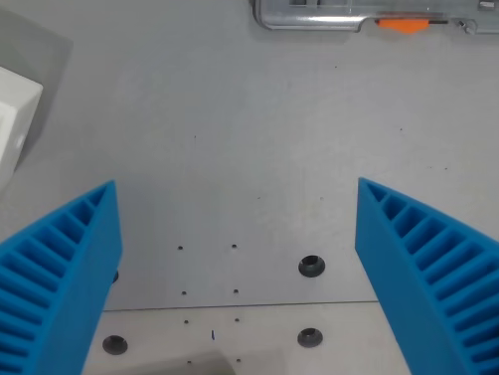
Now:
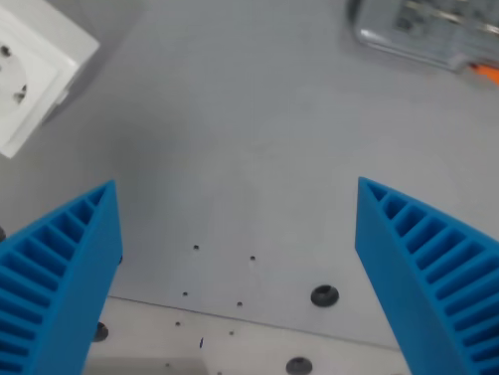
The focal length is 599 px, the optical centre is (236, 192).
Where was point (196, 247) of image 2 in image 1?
[180, 247]
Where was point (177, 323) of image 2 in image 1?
[185, 322]
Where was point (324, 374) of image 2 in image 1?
[333, 339]
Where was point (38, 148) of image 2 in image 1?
[17, 191]
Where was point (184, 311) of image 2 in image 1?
[188, 309]
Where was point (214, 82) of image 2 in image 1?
[151, 94]
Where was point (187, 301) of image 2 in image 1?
[187, 300]
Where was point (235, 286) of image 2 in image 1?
[226, 276]
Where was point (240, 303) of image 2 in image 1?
[236, 291]
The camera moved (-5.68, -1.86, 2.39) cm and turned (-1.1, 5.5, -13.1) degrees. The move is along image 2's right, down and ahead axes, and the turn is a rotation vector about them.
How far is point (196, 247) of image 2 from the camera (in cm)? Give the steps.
Match in image 1: (180, 247)
Lens distortion: small
Corrected for the turn = (180, 247) rotated by (1.1, -5.5, 13.1) degrees = (112, 215)
Parallax in x = 112 - 196 = -84 px
Pixels from centre = 112 - 236 = -124 px
Depth = (focal length · move right - pixels from centre · move ahead) / parallax = (599 · (-5.68) - (-124) · 2.39) / (-84) = (-3402.32 - (-296.36)) / (-84) = -3105.96 / (-84) = 37.0 cm
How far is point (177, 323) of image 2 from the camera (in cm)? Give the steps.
Match in image 1: (185, 322)
Lens distortion: small
Corrected for the turn = (185, 322) rotated by (1.1, -5.5, 13.1) degrees = (100, 290)
Parallax in x = 100 - 177 = -77 px
Pixels from centre = 100 - 236 = -136 px
Depth = (focal length · move right - pixels from centre · move ahead) / parallax = (599 · (-5.68) - (-136) · 2.39) / (-77) = (-3402.32 - (-325.04)) / (-77) = -3077.28 / (-77) = 40.0 cm
